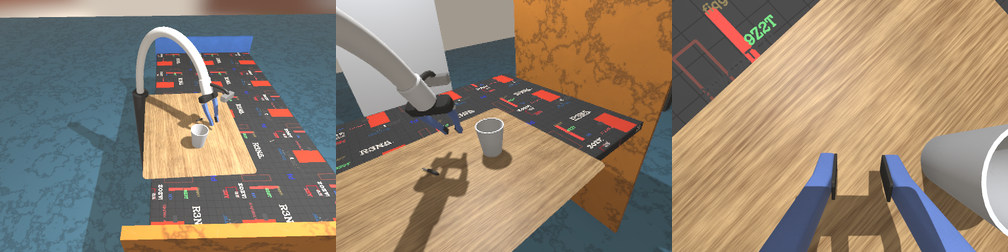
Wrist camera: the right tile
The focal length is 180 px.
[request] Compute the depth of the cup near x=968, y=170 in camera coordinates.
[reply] Seen from the camera, the cup near x=968, y=170 lies at a depth of 11.4cm.
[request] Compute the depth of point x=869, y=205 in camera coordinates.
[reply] Seen from the camera, point x=869, y=205 lies at a depth of 17.9cm.
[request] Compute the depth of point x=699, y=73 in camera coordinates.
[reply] Seen from the camera, point x=699, y=73 lies at a depth of 16.6cm.
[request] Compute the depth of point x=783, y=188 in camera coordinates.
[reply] Seen from the camera, point x=783, y=188 lies at a depth of 17.1cm.
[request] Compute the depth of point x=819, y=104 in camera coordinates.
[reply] Seen from the camera, point x=819, y=104 lies at a depth of 17.7cm.
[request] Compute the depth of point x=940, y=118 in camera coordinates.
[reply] Seen from the camera, point x=940, y=118 lies at a depth of 18.9cm.
